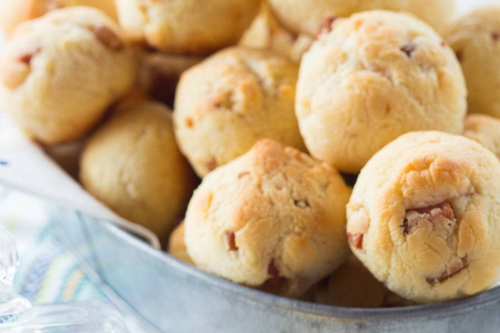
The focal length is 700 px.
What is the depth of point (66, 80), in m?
0.23
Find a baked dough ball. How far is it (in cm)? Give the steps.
Position in the image: (376, 87)
Edge pixels: (299, 119), (453, 54)
Span in the image = sqrt((453 - 299)^2 + (119 - 54)^2) = 167 px
Physical span ≈ 4.6 cm
Depth = focal length * physical span / span in the image = 700 * 4.6 / 167 = 19.3 cm
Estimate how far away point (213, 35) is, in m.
0.24
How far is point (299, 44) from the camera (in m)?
0.25
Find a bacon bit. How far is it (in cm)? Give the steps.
Position in the image: (450, 271)
Edge pixels: (429, 284), (468, 261)
Span in the image = sqrt((468 - 429)^2 + (284 - 261)^2) = 45 px
Physical span ≈ 1.1 cm
Depth = focal length * physical span / span in the image = 700 * 1.1 / 45 = 17.1 cm
